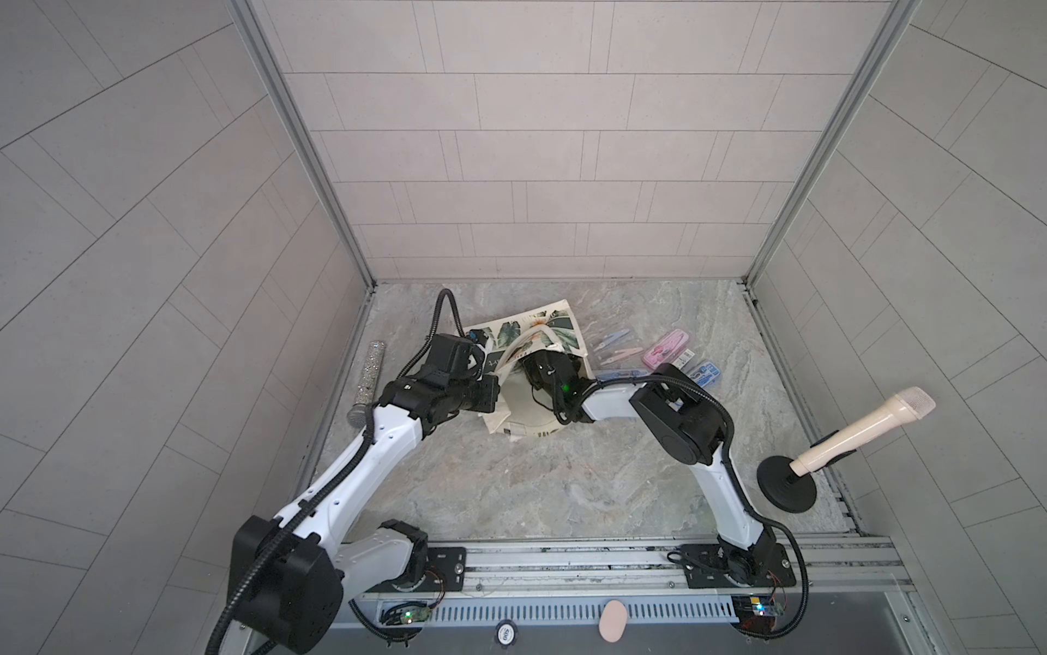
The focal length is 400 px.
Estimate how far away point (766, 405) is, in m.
0.95
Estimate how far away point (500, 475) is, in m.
0.85
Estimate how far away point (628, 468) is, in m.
0.86
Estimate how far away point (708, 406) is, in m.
0.58
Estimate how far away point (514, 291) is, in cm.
118.2
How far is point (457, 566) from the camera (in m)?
0.73
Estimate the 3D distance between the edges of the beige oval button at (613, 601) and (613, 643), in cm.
5.6
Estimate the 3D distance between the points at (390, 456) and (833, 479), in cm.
93.1
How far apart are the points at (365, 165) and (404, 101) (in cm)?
19.7
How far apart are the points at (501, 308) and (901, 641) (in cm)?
102.4
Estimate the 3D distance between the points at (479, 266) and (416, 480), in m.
0.63
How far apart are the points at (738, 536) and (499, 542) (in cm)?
42.8
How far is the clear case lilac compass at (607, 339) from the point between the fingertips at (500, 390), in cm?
37.2
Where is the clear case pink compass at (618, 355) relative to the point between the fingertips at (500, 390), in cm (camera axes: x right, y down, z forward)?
28.0, -4.8, 22.6
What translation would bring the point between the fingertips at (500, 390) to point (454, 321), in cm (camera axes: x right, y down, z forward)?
-7.1, -14.0, -9.6
